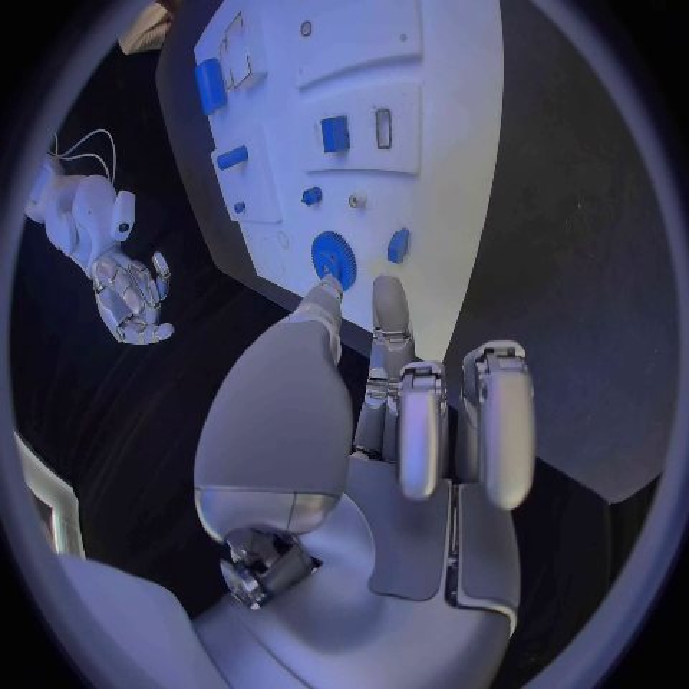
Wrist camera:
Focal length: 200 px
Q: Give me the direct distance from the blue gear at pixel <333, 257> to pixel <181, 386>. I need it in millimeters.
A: 857 millimeters
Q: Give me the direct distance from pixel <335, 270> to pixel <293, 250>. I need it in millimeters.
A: 96 millimeters
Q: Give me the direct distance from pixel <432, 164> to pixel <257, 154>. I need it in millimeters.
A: 196 millimeters
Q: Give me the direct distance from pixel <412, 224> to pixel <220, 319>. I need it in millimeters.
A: 962 millimeters
